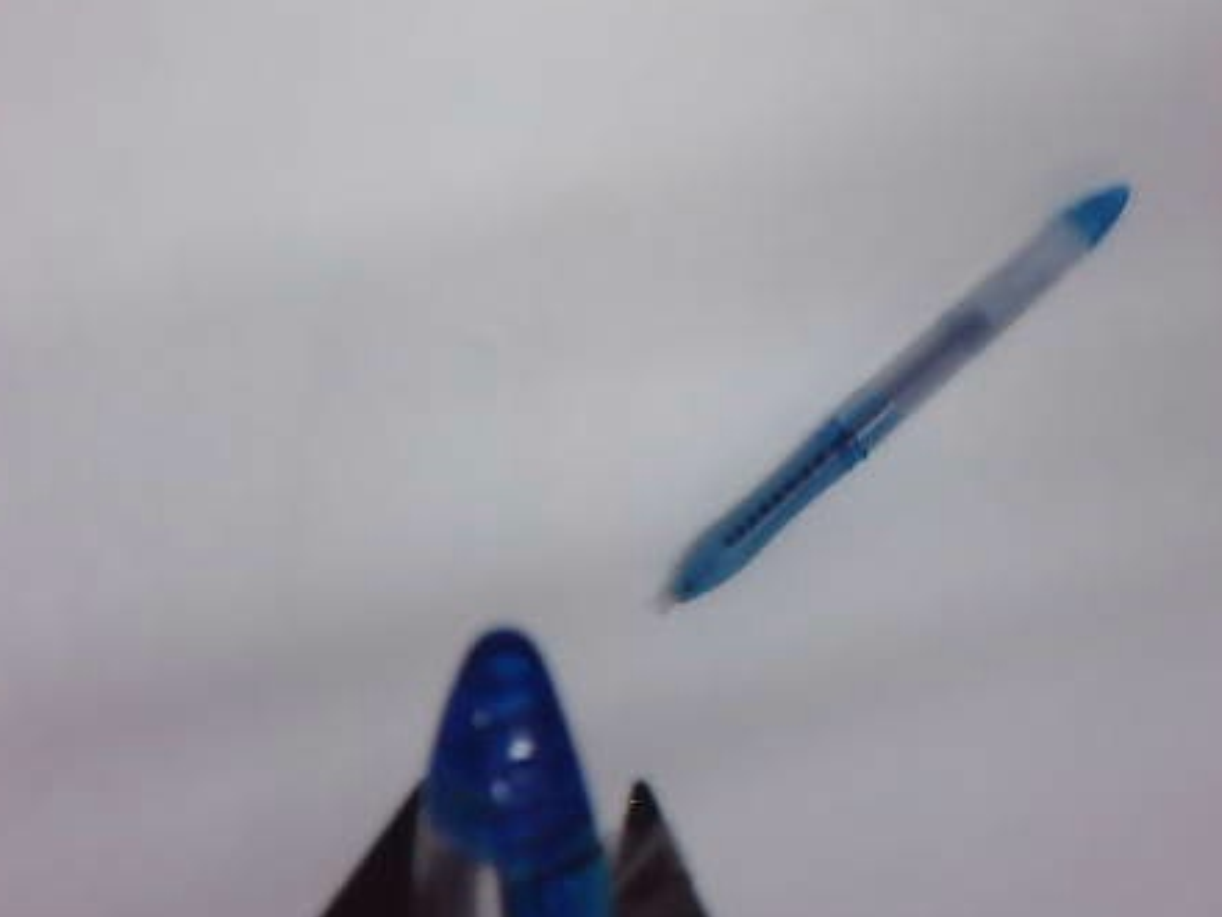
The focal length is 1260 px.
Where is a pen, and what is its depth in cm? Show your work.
Position in the image: (1070, 234)
Opposite edges: (666, 602), (1117, 187)
Size in the image = sqrt((1117 - 666)**2 + (602 - 187)**2) = 613 px
Real size ~ 13.7 cm
Distance = focal length * real size / size in the image = 1260 * 13.7 / 613 = 28.2 cm
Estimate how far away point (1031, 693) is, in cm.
27.2
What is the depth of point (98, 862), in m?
0.238
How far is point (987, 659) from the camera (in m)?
0.271
